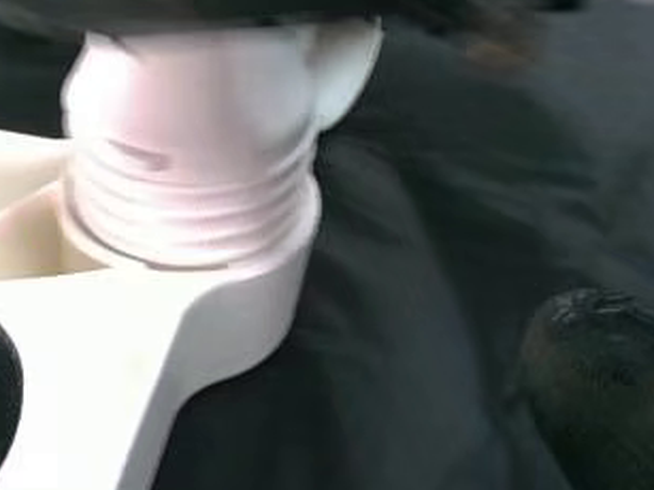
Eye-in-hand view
Estimate how far from the lens point (414, 452) is. Round it. Answer: I'd estimate 20 cm.
Between point (642, 226) and point (508, 250), how far is it? Round it. Answer: I'd say 4 cm.
What's the z-distance of point (508, 250) from the camera? Round it. Answer: 26 cm, roughly.
